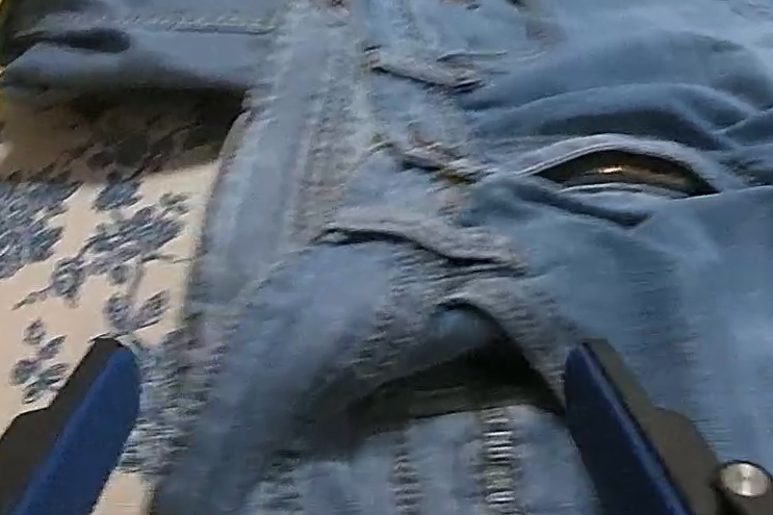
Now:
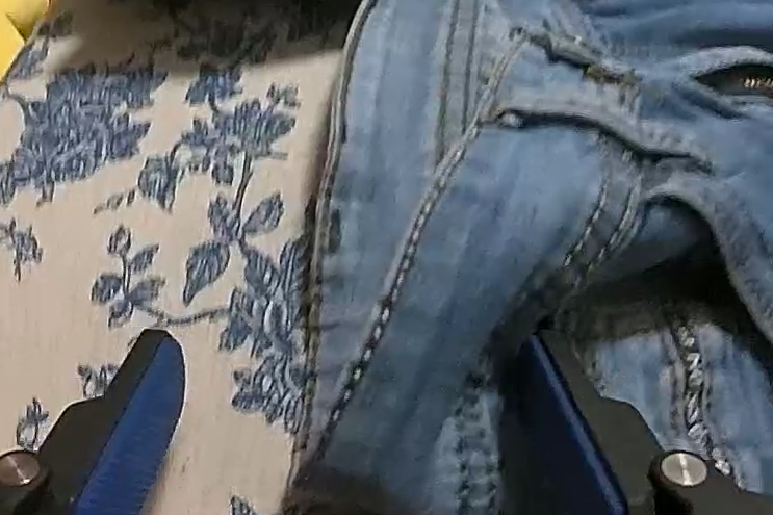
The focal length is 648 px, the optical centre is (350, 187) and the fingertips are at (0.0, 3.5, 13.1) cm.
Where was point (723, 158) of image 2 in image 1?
[538, 257]
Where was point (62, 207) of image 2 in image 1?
out of view
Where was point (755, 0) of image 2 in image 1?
[634, 79]
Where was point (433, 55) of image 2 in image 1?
[296, 166]
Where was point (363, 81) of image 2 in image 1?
[228, 195]
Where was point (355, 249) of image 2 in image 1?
[209, 344]
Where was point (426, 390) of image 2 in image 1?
[232, 463]
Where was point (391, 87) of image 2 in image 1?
[255, 199]
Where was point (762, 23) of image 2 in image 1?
[633, 104]
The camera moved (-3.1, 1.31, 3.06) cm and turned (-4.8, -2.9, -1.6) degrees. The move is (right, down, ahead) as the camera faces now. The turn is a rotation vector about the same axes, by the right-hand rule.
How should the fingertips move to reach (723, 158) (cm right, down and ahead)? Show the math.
In image 1: (538, 257)
Lens distortion: too large to triangulate
Estimated depth ≈ 13.9 cm
Right of the camera ≈ 9.1 cm
Down from the camera ≈ -0.7 cm
From the fingertips = (right, down, depth) - fingertips = (9.1, -0.7, 13.9) - (0.0, 3.5, 13.1) = (9.1, -4.2, 0.8) cm
Between the fingers? no
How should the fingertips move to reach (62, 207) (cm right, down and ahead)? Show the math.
In image 1: out of view, so can't triangulate
Estimated depth ≈ 16.3 cm
Right of the camera ≈ -7.8 cm
Down from the camera ≈ 0.6 cm
From the fingertips = (right, down, depth) - fingertips = (-7.8, 0.6, 16.3) - (0.0, 3.5, 13.1) = (-7.8, -2.9, 3.2) cm
Between the fingers? no
